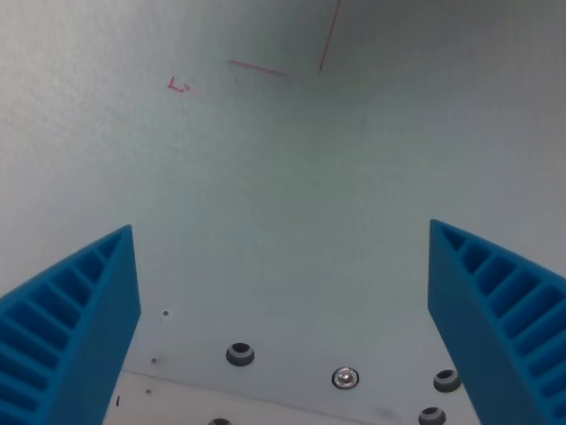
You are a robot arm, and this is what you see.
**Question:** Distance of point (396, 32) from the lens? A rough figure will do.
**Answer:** Depth: 0.39 m.

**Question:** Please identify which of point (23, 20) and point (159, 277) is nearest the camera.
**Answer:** Point (23, 20) is closer to the camera.

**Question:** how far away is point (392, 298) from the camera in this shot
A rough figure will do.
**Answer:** Somewhere near 0.46 m.

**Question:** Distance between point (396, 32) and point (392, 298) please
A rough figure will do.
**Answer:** About 0.16 m apart.

